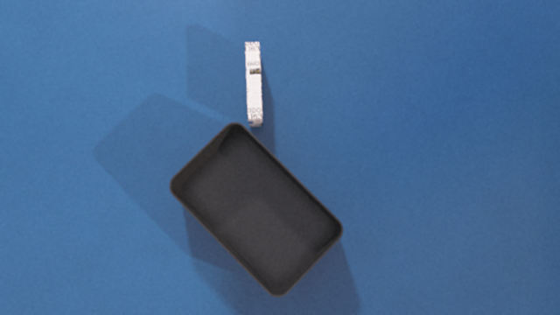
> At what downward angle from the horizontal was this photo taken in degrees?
83
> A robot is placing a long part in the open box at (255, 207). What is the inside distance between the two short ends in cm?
15.0
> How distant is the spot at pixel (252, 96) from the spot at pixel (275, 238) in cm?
14.8
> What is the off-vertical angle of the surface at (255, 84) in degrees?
89
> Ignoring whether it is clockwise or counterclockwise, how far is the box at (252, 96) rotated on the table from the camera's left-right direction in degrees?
88
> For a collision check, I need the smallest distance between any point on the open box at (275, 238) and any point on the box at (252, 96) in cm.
0.8
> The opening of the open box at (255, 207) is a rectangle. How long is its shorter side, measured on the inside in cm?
9.2
